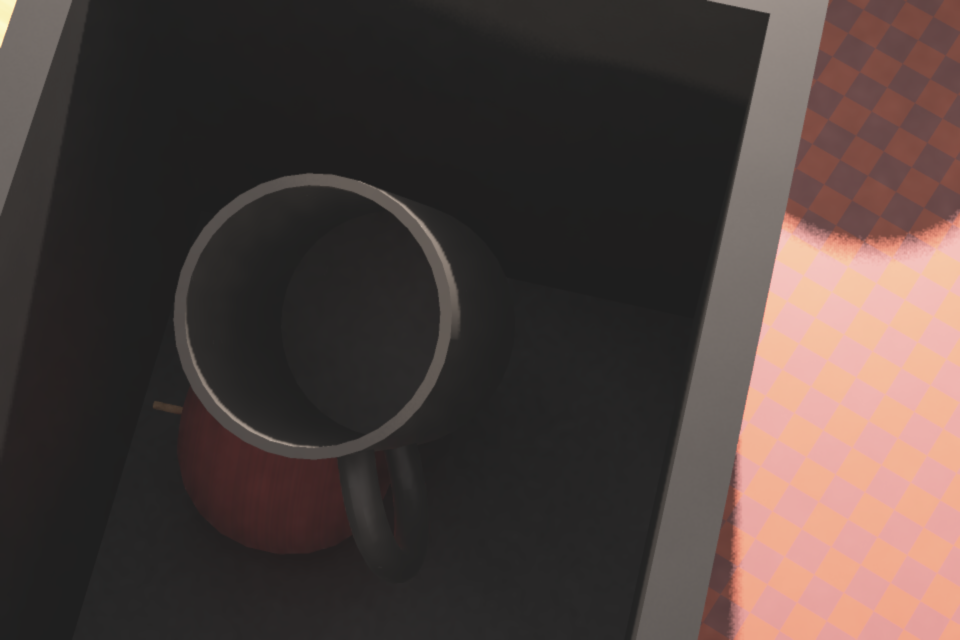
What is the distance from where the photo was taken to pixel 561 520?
77.8cm

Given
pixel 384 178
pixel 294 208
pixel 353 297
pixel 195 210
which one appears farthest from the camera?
pixel 195 210

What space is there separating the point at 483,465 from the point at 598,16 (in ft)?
0.68

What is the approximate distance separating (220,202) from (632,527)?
0.18 m

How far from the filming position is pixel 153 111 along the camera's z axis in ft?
2.35

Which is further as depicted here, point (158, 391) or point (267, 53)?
point (158, 391)

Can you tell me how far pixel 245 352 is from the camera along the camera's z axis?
2.192ft

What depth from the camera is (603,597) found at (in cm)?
76.9

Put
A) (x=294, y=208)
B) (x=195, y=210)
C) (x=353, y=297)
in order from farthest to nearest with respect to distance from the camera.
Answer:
(x=195, y=210)
(x=353, y=297)
(x=294, y=208)

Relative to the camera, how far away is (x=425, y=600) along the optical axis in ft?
2.52

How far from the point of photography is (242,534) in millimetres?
730

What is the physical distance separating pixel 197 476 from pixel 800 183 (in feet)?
0.79

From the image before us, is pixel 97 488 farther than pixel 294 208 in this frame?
Yes

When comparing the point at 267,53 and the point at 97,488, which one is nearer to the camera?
the point at 267,53

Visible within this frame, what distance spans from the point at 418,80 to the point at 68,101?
0.364ft

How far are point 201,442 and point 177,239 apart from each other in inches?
3.71

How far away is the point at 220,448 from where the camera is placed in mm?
717

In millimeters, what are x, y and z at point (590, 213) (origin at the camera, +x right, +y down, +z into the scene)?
(34, -33, 742)

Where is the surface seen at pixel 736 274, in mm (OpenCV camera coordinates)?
(62, -11, 576)

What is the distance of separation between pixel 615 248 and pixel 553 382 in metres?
0.06

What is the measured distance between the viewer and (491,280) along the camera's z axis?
675 millimetres

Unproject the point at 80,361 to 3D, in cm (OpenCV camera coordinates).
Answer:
(-11.6, 1.2, 69.3)

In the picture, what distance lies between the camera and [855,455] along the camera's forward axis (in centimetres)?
79.0
